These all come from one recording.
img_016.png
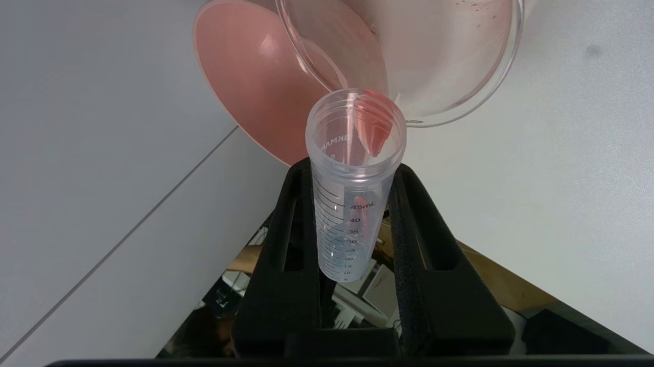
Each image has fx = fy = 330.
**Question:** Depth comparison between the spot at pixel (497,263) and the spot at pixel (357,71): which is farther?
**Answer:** The spot at pixel (497,263)

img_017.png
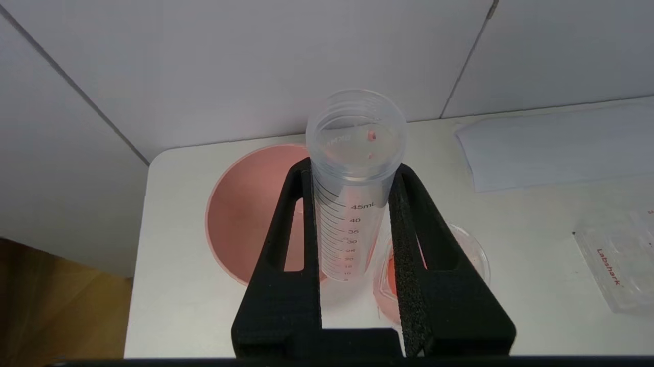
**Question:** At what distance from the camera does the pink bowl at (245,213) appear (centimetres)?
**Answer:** 35.9 cm

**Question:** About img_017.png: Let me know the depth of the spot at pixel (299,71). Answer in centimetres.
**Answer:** 34.0 cm

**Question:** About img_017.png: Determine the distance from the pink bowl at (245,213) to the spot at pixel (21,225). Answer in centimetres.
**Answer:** 52.9 cm

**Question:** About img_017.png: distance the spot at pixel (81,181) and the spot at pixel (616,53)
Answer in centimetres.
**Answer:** 70.9 cm

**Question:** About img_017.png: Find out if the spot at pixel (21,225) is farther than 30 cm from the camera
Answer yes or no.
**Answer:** Yes

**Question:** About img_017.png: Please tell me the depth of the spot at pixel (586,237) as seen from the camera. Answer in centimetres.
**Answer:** 36.0 cm

